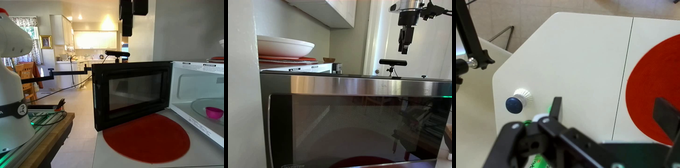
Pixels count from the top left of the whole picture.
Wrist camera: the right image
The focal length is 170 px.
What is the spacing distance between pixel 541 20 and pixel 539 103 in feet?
3.529

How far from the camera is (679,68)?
0.480 meters

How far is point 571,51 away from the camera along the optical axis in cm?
53.9

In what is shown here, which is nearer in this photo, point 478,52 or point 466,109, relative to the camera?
point 478,52

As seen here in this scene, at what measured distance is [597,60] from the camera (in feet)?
1.734

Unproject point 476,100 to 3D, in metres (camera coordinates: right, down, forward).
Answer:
(-0.431, 0.077, 0.830)

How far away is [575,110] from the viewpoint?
0.598 meters

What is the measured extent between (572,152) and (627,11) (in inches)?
57.13

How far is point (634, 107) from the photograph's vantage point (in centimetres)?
54.5

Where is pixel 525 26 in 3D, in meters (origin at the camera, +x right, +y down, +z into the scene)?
(-0.374, -0.513, 1.542)

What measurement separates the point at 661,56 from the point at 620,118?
0.773 feet

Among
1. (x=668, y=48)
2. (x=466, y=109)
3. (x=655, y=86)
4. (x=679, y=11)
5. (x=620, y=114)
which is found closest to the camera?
(x=668, y=48)

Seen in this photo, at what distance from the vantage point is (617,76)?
53.0 cm

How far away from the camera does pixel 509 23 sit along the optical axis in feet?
5.142

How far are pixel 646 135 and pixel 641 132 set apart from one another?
21mm

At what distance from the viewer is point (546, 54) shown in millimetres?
561

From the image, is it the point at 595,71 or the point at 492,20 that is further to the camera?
the point at 492,20
